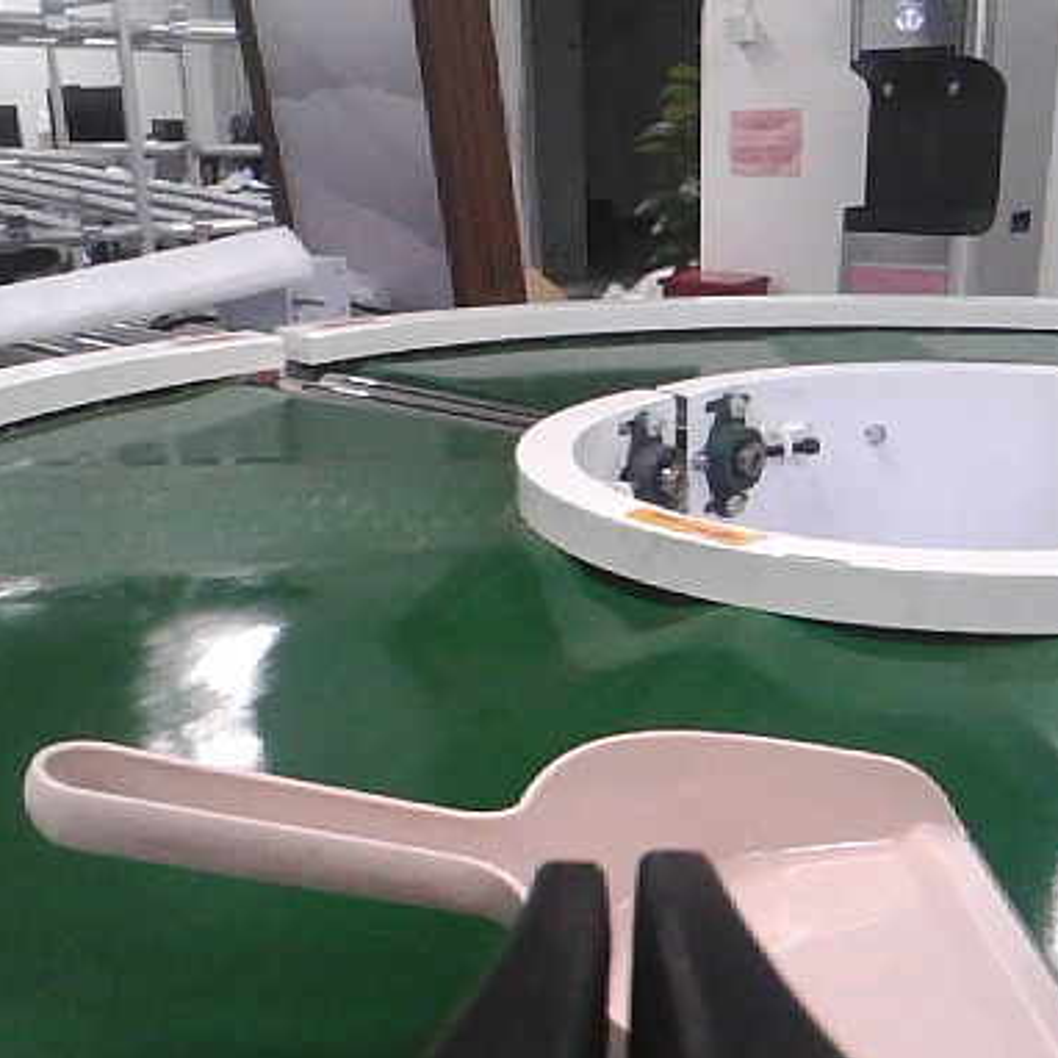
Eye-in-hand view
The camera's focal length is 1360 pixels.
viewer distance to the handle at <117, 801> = 0.34 m
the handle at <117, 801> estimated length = 0.12 m
